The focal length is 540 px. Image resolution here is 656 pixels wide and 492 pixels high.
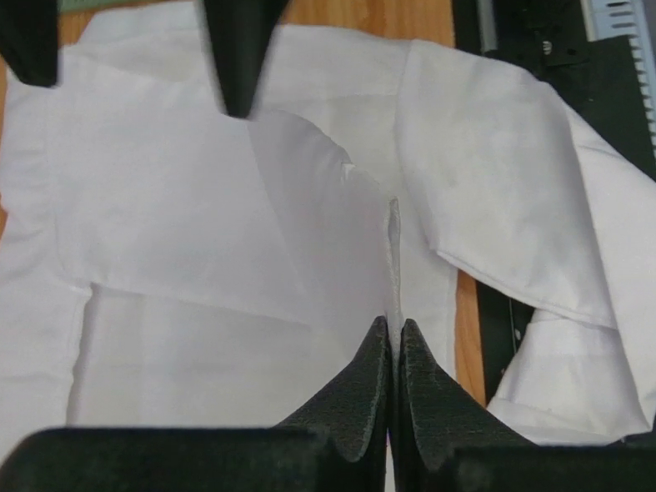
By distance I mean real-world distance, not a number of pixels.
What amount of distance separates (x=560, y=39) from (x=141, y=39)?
1.199 ft

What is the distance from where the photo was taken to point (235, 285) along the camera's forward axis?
0.428 meters

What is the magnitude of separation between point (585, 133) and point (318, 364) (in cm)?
25.0

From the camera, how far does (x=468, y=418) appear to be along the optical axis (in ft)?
0.262

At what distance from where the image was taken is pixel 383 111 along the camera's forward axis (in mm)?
438

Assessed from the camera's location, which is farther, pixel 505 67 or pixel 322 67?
pixel 322 67

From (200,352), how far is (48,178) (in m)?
0.202

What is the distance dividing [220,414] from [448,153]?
0.257 metres

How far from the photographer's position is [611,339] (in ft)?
1.092

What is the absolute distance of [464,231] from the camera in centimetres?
37.7

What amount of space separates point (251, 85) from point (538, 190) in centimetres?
29.0

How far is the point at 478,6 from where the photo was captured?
450 mm

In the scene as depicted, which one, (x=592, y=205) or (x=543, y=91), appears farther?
(x=543, y=91)

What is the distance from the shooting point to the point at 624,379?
319 mm

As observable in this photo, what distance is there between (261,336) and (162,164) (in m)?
0.172

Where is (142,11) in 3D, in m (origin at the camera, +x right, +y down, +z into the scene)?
(-0.167, -0.214, 0.526)

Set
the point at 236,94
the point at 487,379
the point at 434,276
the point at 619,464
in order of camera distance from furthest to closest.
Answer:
the point at 434,276 → the point at 487,379 → the point at 236,94 → the point at 619,464

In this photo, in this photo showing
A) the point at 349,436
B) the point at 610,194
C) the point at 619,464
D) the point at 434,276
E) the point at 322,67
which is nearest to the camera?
the point at 619,464

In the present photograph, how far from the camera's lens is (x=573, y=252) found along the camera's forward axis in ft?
1.175

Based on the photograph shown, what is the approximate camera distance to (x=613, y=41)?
408mm

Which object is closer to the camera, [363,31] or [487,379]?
[487,379]

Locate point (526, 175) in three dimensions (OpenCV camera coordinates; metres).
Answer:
(0.150, -0.053, 0.394)

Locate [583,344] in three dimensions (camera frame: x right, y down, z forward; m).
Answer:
(0.169, 0.065, 0.337)
